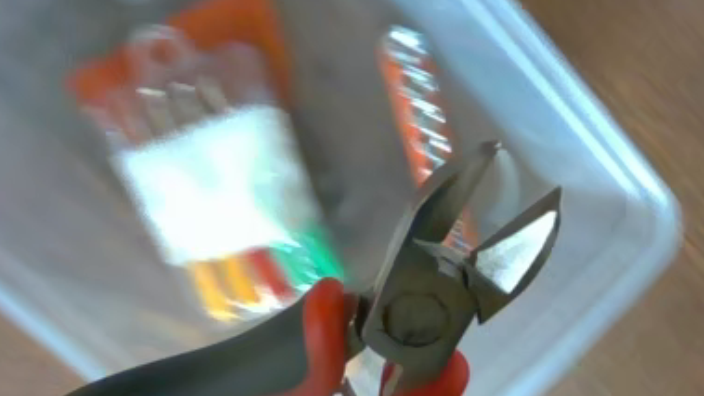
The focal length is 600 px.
How far is the surface at (560, 393) from me, looking through this camera? Tell me briefly. Answer: Roughly 12.5in.
At what distance from the camera does the surface at (17, 66) appear? Tell me briefly. Answer: 11.4in, roughly.
What's the depth of the surface at (370, 95) in this frame? Tell me briefly. Answer: Depth: 11.5in.
For my depth test, please say which of the surface at (521, 387) and the surface at (64, 270) is the farther object. Answer in a sentence. Answer: The surface at (64, 270) is the more distant one.
depth of the surface at (519, 36)
Answer in a sentence. Answer: The camera is 11.4in from the surface at (519, 36).
